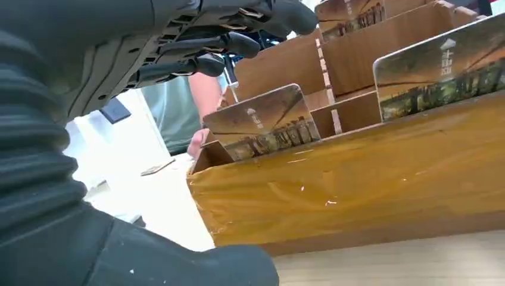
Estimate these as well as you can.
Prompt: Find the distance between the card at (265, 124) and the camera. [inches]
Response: around 5.2 inches

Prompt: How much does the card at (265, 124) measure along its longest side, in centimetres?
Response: around 5.2 centimetres

